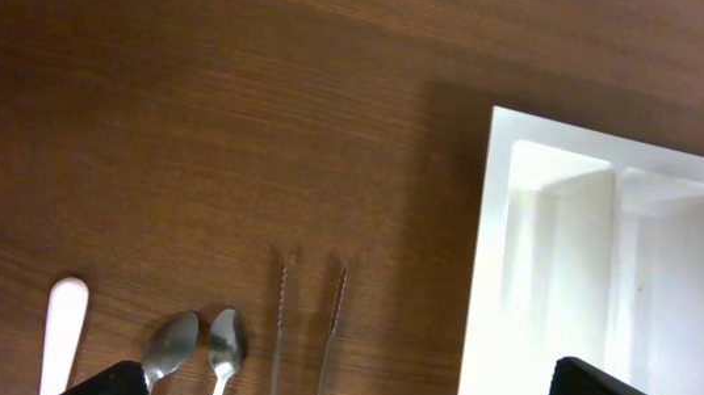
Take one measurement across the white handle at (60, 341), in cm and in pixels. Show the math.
True size ≈ 1.9 cm
Endpoints: (45, 339), (76, 344)
Size in the image = sqrt((76 - 45)^2 + (344 - 339)^2) = 31 px
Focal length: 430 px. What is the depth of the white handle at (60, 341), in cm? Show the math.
Distance = focal length * true size / size in the image = 430 * 1.9 / 31 = 26.4 cm
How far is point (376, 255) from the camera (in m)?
0.305
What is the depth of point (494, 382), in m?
0.295
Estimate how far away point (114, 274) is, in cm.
28.1
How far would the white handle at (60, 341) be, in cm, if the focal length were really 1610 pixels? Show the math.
Distance = focal length * true size / size in the image = 1610 * 1.9 / 31 = 98.7 cm
